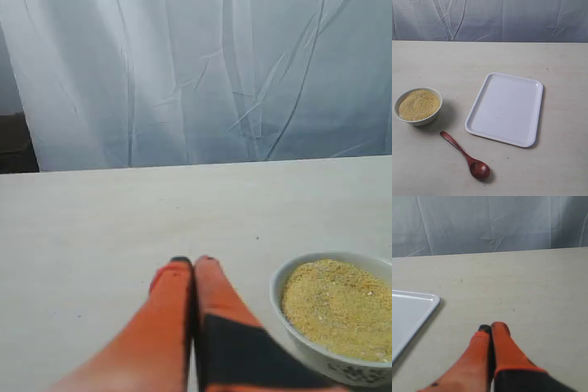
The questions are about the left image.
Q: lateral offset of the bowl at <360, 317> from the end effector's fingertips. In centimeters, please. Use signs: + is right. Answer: 12.7
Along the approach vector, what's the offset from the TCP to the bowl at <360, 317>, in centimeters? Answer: 15.1
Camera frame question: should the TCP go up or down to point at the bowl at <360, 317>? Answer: down
